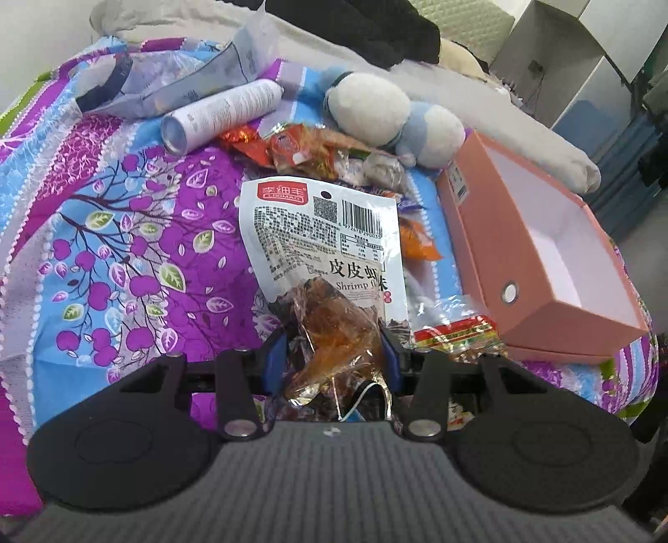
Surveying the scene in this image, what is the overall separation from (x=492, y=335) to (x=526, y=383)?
19.2 cm

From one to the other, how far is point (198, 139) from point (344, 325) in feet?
1.031

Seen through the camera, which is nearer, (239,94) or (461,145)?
(239,94)

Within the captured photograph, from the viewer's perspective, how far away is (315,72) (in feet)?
1.658

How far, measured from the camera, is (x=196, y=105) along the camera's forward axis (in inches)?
12.91

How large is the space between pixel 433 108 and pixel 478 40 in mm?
1768

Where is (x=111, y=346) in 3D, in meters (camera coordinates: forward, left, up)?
(0.191, 0.173, -0.065)

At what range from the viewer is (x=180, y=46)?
43.6 centimetres

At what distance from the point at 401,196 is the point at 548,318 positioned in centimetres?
22.7

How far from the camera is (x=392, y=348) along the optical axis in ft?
0.382

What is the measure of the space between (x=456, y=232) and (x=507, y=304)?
0.482ft

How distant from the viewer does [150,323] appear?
0.717ft

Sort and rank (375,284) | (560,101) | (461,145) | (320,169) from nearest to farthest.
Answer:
(375,284) < (320,169) < (461,145) < (560,101)

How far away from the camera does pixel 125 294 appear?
21.9 centimetres

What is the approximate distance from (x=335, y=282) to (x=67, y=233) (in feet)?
0.793

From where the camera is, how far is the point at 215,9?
1.621 ft

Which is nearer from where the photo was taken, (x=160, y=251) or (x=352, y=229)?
(x=352, y=229)

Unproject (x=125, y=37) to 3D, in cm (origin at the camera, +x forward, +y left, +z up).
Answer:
(48.8, 52.1, 56.0)

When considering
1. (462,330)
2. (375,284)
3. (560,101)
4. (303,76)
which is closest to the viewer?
(375,284)

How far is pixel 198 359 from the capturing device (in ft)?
0.712

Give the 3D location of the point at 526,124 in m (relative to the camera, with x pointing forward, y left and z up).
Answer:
(0.845, -0.658, 0.473)

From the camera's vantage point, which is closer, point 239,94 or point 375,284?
point 375,284

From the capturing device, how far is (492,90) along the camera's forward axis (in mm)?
936
